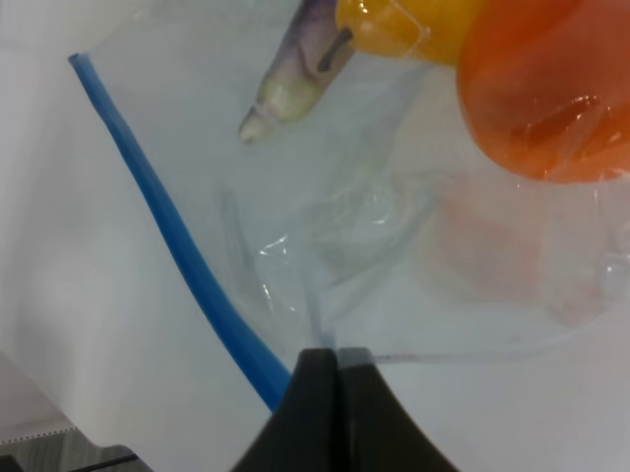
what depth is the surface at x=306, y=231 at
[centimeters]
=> That's 34.3 centimeters.
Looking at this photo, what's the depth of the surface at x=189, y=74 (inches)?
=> 15.9 inches from the camera.
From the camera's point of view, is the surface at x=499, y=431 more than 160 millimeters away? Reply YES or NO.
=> YES
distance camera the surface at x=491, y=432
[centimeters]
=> 28.0 centimeters, roughly.
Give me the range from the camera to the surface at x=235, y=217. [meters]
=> The surface at x=235, y=217 sits about 0.372 meters away.
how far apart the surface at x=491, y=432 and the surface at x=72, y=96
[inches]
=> Roughly 16.0 inches.
